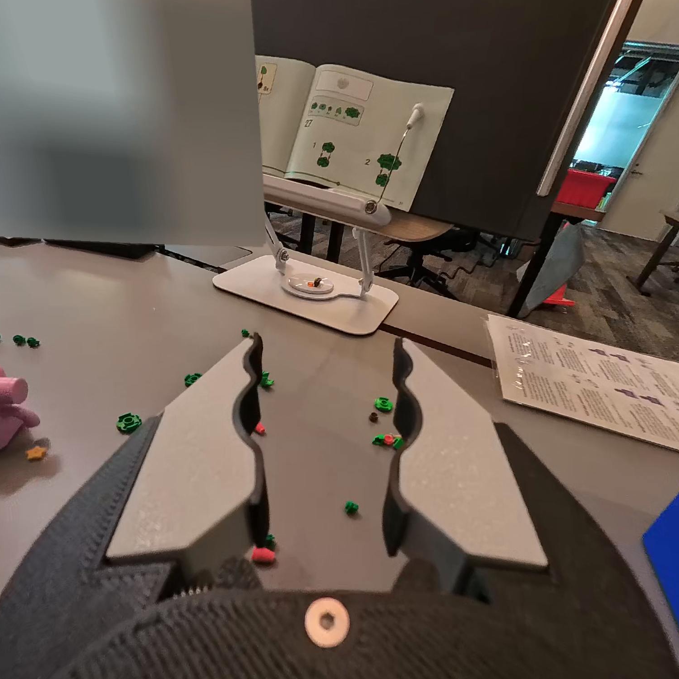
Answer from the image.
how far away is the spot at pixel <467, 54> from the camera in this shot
About 32.4 cm.
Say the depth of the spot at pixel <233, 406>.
About 9.3 cm.
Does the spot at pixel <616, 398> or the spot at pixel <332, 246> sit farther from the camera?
The spot at pixel <332, 246>.
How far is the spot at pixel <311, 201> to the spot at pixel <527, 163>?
About 18.4 cm.
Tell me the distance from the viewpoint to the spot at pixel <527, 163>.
About 31.2 cm.
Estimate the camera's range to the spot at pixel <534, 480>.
About 7.4 cm.
